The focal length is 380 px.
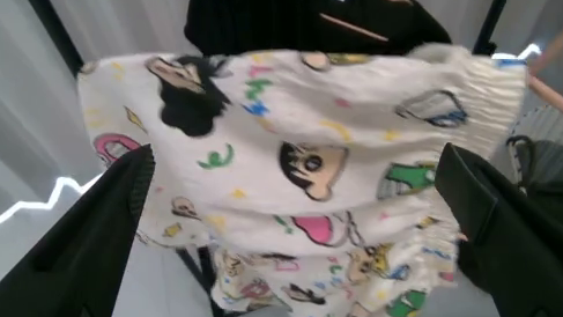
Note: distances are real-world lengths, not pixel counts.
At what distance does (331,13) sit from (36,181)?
4.475 feet

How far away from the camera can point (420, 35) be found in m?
0.525

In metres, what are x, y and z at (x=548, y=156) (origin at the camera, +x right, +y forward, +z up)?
(0.832, 1.202, 0.005)

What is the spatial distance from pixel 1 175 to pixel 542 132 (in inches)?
70.85

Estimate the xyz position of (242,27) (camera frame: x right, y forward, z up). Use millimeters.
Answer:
(-68, 648, 224)

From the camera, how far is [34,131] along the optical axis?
4.015 feet

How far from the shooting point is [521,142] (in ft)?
3.169

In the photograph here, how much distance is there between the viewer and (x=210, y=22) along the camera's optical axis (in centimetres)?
66.8

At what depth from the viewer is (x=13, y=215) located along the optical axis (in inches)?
55.56

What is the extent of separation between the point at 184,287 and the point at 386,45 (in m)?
1.034

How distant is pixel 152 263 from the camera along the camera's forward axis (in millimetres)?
1304

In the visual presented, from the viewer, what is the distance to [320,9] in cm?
55.7

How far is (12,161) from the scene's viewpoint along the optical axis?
128.8 cm

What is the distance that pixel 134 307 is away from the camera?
1.215 metres

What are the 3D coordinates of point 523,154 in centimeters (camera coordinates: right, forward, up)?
(59.3, 94.5, 0.9)
